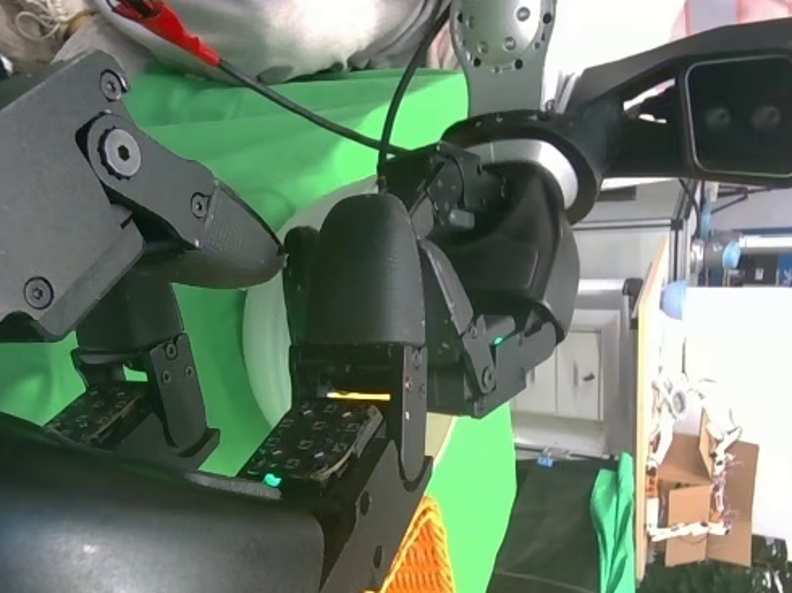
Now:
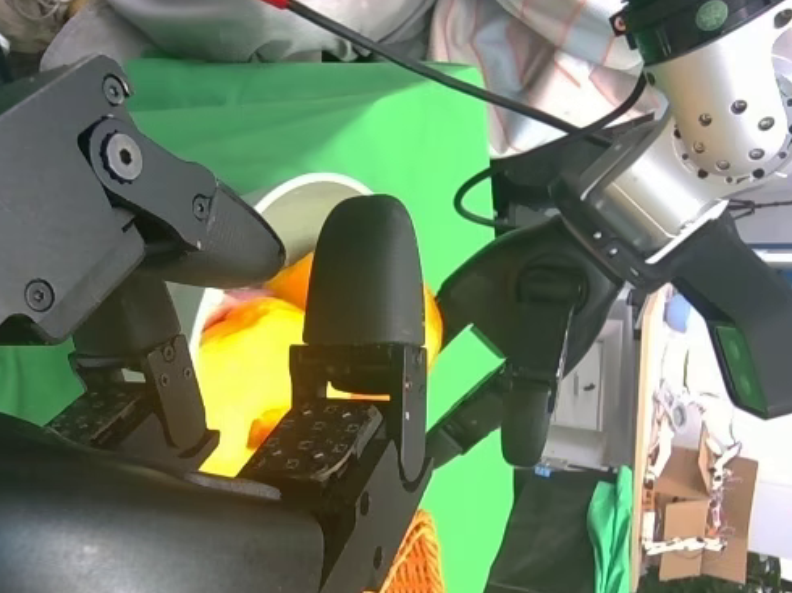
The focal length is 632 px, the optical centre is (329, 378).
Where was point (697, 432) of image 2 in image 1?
[697, 418]
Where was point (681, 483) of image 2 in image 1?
[683, 469]
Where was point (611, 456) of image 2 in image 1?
[613, 444]
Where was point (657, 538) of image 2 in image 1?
[661, 525]
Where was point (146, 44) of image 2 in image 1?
[147, 58]
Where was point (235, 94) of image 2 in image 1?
[234, 108]
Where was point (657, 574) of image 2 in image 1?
[663, 560]
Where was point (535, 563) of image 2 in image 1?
[541, 550]
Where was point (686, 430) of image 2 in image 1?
[686, 417]
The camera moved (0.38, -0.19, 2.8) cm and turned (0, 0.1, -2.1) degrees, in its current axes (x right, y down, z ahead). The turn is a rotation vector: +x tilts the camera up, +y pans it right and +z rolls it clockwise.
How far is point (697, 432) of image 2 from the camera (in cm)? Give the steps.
Same point in image 1: (697, 418)
Lens distortion: small
Without the rotation = (697, 418) rotated by (0, -0.1, 2.1) degrees = (694, 431)
Disparity in x = 694 − 697 = -3 px, too small to triangulate
Estimated depth ≈ 208.1 cm
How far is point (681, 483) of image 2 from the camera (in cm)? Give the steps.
Same point in image 1: (683, 469)
Lens distortion: small
Without the rotation = (683, 469) rotated by (0, -0.1, 2.1) degrees = (678, 482)
Disparity in x = 678 − 681 = -3 px, too small to triangulate
Estimated depth ≈ 206.4 cm
